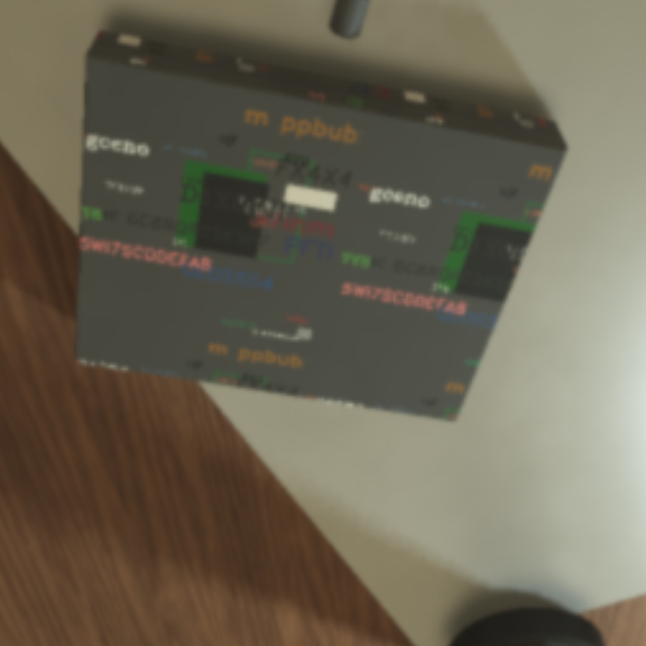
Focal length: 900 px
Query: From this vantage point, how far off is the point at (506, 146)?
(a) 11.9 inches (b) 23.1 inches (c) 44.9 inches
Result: a
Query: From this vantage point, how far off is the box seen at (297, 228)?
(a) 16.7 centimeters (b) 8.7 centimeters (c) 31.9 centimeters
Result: c
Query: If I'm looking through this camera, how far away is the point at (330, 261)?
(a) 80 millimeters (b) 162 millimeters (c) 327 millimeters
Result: c
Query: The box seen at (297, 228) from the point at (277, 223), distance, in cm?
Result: 0.7 centimeters.
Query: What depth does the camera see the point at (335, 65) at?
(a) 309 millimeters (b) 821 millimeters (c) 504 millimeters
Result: a
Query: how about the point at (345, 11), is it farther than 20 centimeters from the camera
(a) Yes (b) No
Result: a
